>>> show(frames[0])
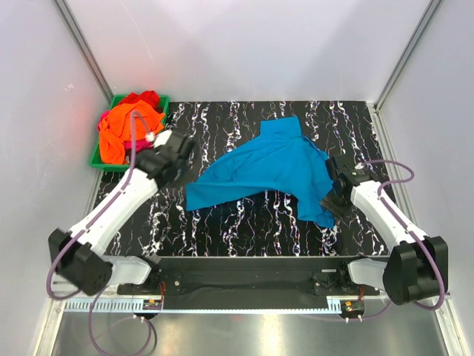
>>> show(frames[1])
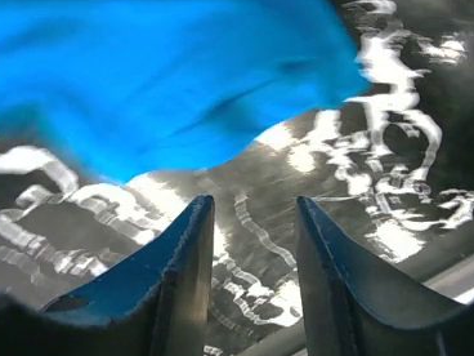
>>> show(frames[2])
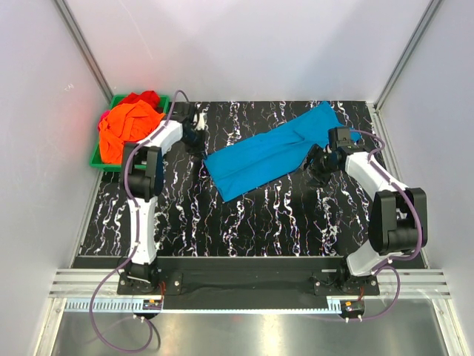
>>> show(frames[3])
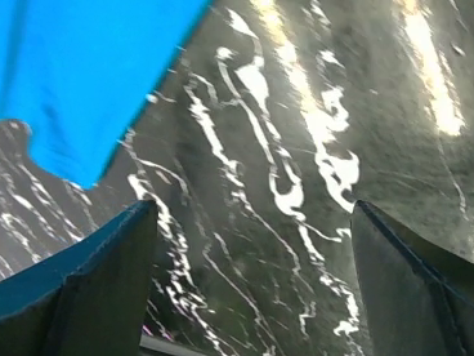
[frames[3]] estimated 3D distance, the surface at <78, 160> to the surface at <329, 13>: 0.248 m
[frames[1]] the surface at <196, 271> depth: 0.114 m
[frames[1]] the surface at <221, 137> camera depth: 0.207 m
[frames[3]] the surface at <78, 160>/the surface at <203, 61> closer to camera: the surface at <203, 61>
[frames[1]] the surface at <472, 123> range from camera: 0.211 m
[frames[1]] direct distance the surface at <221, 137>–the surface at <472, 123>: 0.108 m
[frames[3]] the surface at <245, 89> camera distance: 0.251 m
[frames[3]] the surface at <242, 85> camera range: 0.249 m
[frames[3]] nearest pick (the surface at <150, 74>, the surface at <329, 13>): the surface at <329, 13>
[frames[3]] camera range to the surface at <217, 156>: 0.296 m
